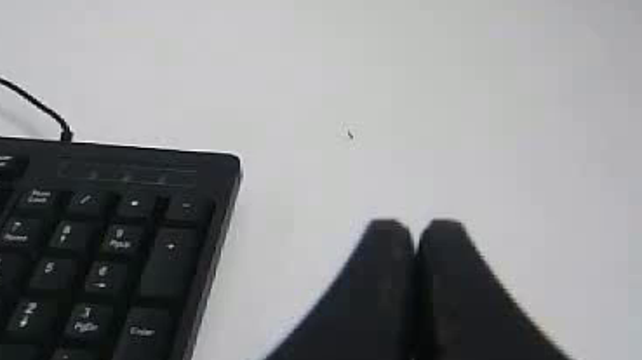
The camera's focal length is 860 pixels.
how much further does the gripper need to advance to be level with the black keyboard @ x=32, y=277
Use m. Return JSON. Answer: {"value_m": 0.176}
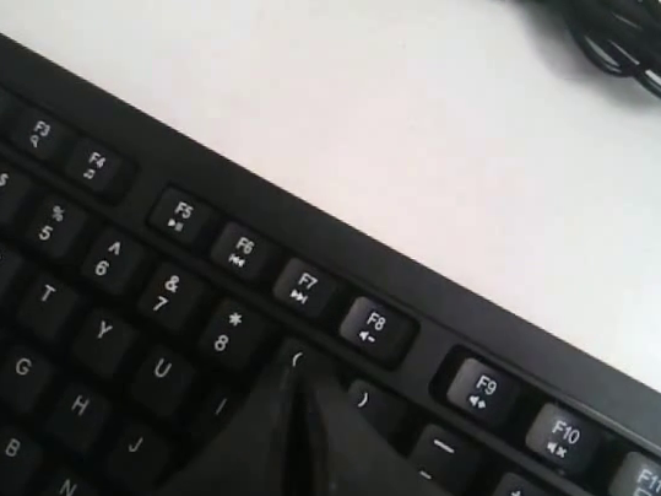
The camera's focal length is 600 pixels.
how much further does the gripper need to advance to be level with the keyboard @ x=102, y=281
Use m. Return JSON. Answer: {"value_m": 0.048}
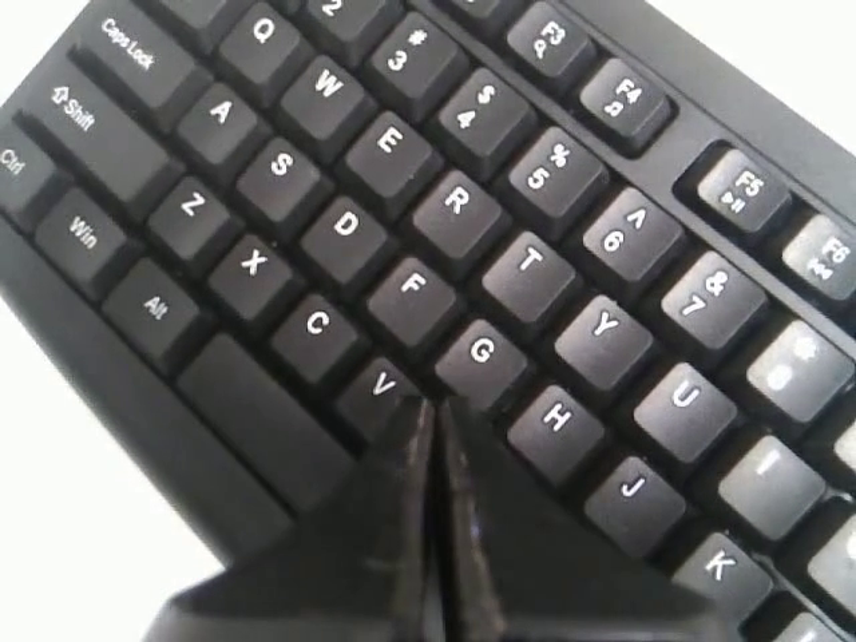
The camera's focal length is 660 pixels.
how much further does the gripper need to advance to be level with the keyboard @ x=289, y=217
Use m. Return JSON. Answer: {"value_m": 0.035}
